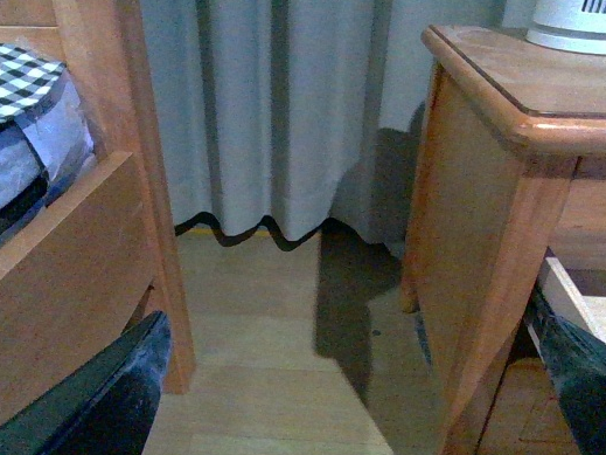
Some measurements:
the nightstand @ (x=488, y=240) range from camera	39.0 cm
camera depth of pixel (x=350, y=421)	65.1 cm
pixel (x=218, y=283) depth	91.8 cm
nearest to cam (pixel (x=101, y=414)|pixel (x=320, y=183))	pixel (x=101, y=414)
